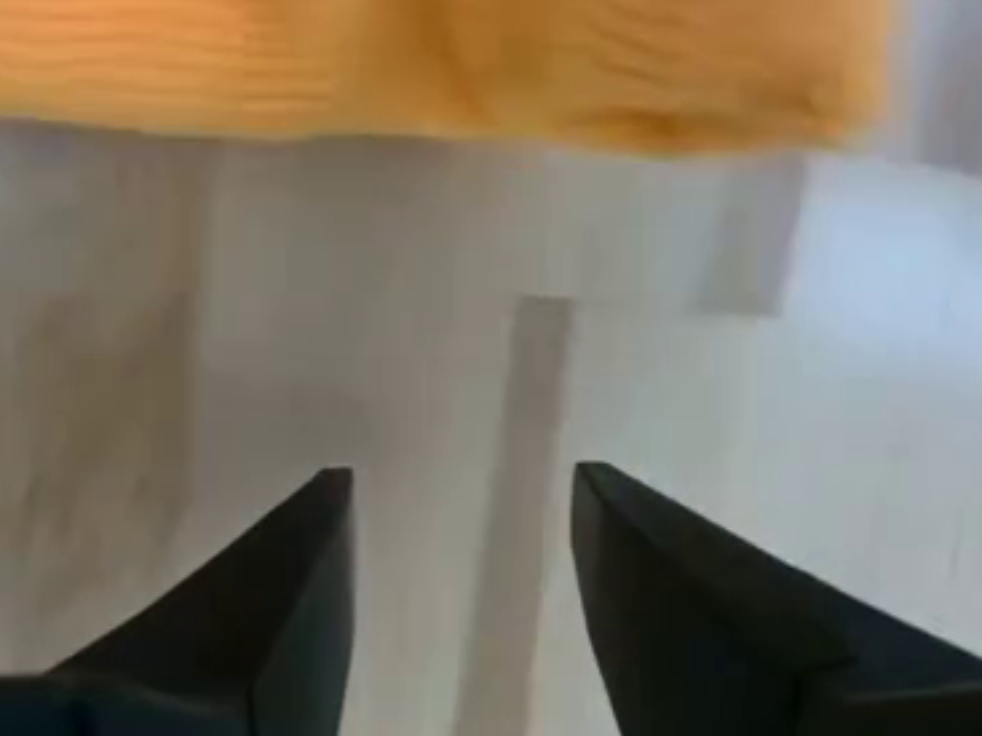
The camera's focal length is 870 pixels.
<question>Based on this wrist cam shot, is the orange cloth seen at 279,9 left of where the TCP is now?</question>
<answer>Yes</answer>
